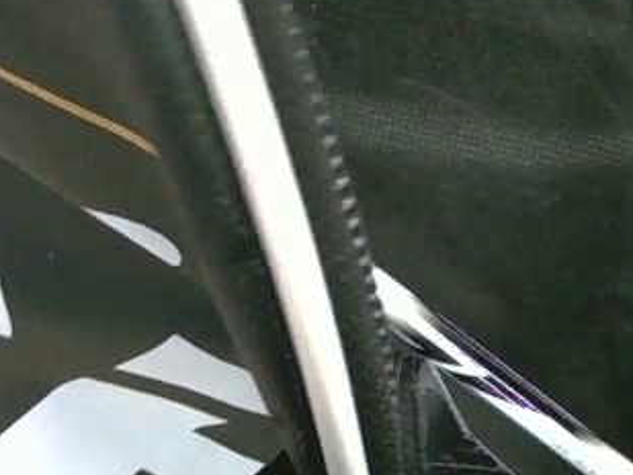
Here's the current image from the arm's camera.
Pixel 21,451 is how far from the camera (millimetres)? Answer in a sentence. -> I'd say 240mm.
Estimate the camera's range to pixel 283,279. (in millimetres) Answer in a sentence. -> It's about 79mm away.
How far off is pixel 343,340 from whoever took this picture (millimetres)? Tell me briefly. -> About 81mm.
